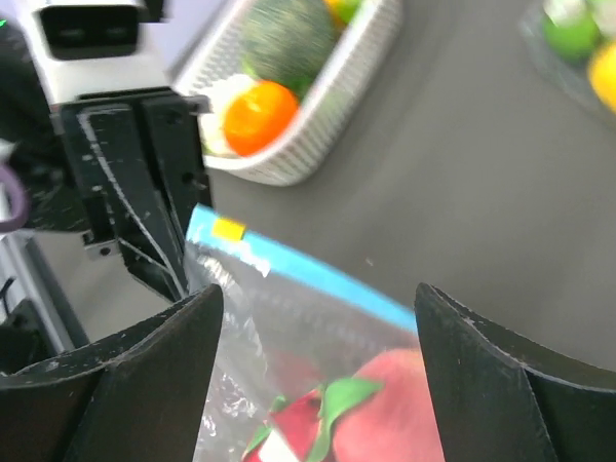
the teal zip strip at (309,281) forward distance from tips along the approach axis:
3.0 centimetres
